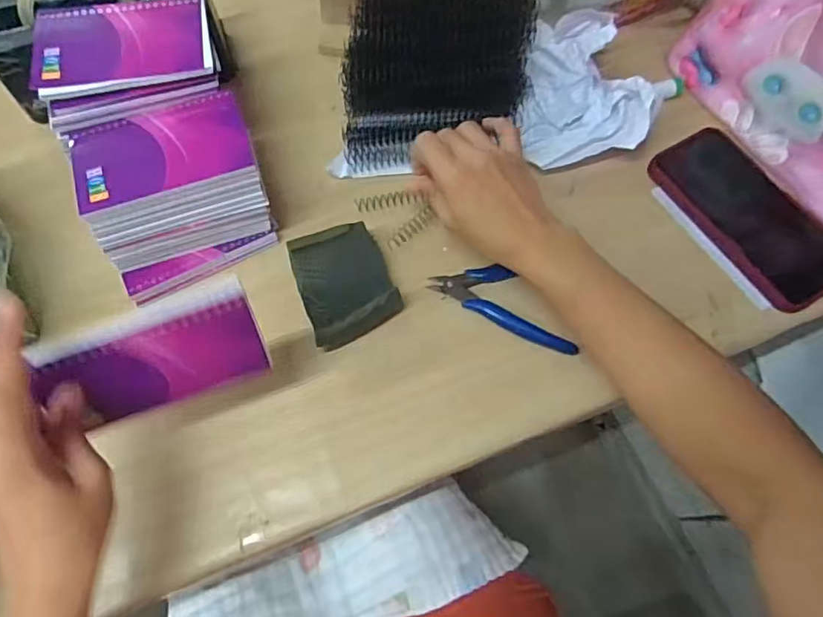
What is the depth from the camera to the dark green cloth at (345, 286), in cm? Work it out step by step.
Opposite edges: (325, 229), (362, 336)
True size across the view ≈ 9.1 cm
Size in the image = √((362 - 325)² + (336 - 229)²) = 113 px
Focal length ≈ 560 px
Distance = focal length · true size / size in the image = 560 · 9.1 / 113 = 45.1 cm
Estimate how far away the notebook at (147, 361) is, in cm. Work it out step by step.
Opposite edges: (37, 398), (256, 320)
True size across the view ≈ 13.5 cm
Size in the image = √((256 - 37)² + (398 - 320)²) = 232 px
Distance = focal length · true size / size in the image = 560 · 13.5 / 232 = 32.6 cm
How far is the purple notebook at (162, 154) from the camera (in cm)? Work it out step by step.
Opposite edges: (72, 177), (246, 125)
True size across the view ≈ 13.6 cm
Size in the image = √((246 - 72)² + (177 - 125)²) = 182 px
Distance = focal length · true size / size in the image = 560 · 13.6 / 182 = 41.8 cm
